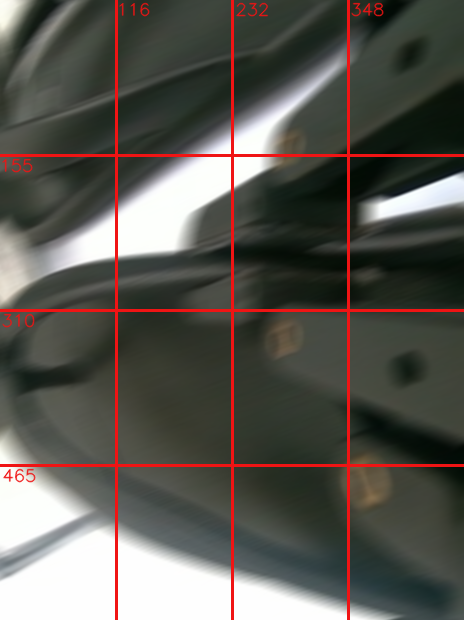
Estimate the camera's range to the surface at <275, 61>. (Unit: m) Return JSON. {"value_m": 0.168}
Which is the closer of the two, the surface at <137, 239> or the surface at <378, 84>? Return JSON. {"value": "surface at <378, 84>"}
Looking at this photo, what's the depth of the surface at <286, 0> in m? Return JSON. {"value_m": 0.167}
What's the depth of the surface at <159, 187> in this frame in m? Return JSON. {"value_m": 0.235}
